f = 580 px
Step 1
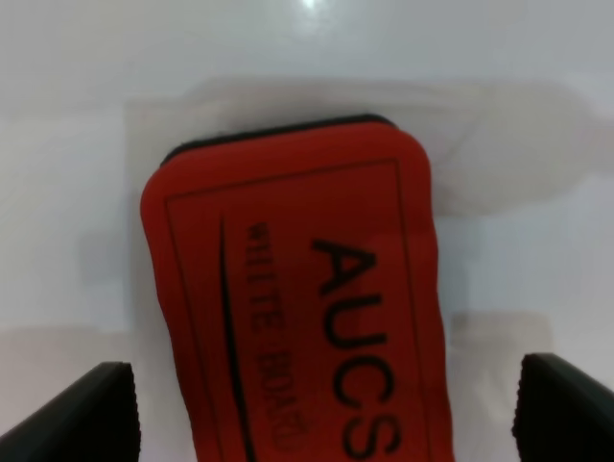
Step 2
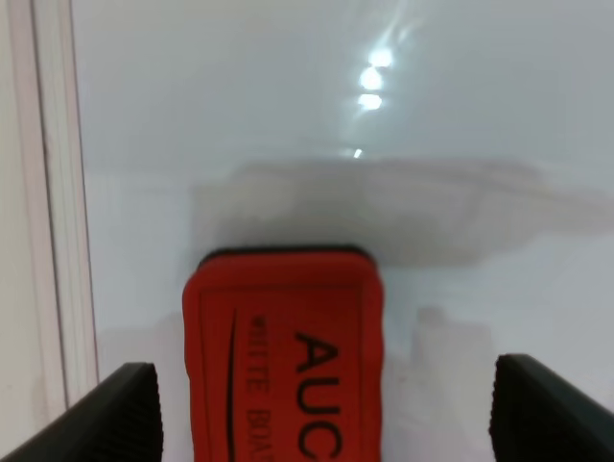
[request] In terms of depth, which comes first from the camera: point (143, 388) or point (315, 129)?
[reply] Point (143, 388)
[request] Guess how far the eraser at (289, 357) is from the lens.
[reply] Approx. 15.6 centimeters
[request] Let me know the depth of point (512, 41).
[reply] Approx. 16.4 centimeters
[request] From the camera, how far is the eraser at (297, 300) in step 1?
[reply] Approx. 10.9 centimeters
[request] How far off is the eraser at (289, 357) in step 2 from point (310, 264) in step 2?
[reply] Approx. 2.6 centimeters
